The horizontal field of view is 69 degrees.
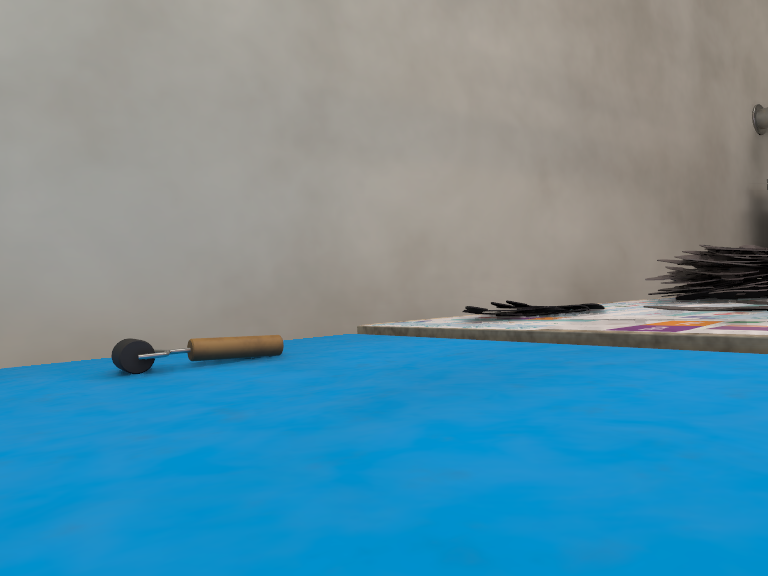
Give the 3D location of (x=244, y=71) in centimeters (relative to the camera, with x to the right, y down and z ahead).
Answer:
(-28.5, -44.2, 113.9)

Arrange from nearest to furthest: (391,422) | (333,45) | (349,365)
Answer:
(391,422)
(349,365)
(333,45)

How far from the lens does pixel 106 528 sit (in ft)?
0.575

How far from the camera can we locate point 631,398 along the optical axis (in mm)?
326

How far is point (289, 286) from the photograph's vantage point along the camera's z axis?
1176mm

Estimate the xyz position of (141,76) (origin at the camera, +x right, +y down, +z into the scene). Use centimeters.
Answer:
(-44.6, -38.9, 102.6)

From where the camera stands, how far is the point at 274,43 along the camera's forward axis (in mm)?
1180

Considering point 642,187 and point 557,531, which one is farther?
point 642,187

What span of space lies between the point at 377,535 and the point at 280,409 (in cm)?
20.2

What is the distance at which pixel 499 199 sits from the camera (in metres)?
1.547

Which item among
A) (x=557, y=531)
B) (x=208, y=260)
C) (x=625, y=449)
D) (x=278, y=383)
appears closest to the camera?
(x=557, y=531)

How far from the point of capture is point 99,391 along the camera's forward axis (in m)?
0.473

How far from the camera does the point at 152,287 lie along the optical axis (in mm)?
1021

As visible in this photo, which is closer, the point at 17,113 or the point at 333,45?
the point at 17,113

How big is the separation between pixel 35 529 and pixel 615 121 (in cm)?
202.6

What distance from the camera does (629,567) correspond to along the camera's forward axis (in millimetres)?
134

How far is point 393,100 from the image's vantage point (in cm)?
135.3

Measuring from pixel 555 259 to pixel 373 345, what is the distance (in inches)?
41.87

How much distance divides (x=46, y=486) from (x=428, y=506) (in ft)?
0.506

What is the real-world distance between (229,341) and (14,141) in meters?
0.580

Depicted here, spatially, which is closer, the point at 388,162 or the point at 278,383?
the point at 278,383

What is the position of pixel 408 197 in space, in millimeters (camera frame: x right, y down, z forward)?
(60, -222, 1366)

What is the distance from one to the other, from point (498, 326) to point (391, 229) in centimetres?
58.3
